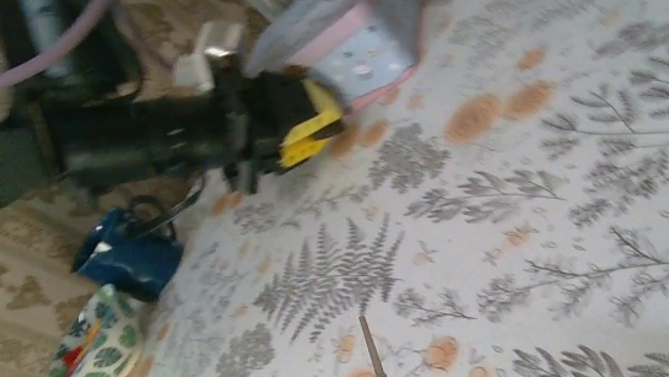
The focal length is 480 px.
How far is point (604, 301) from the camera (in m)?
0.196
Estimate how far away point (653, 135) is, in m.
0.219
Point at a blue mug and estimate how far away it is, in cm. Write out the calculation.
Pixel: (127, 253)
Edges: (96, 226), (177, 267)
Apparent span = √((177 − 96)² + (267 − 226)²) = 91 px
Physical span ≈ 10.7 cm
Depth = focal length × physical span / apparent span = 480 × 10.7 / 91 = 56.4 cm
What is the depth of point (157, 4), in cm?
72.8
